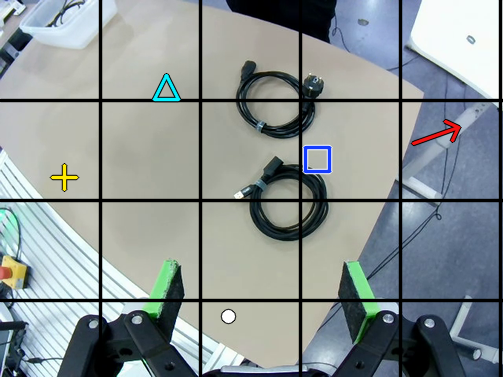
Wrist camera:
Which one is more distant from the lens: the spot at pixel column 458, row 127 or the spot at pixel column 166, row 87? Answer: The spot at pixel column 458, row 127
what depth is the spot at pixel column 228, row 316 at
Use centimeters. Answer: 41.6 centimeters
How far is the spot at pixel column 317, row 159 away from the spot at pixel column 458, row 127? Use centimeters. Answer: 69.0 centimeters
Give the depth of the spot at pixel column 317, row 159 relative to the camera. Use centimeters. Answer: 47.1 centimeters
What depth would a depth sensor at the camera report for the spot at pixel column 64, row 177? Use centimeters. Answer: 51.0 centimeters
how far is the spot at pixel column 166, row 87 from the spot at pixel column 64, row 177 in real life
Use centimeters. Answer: 28.8 centimeters
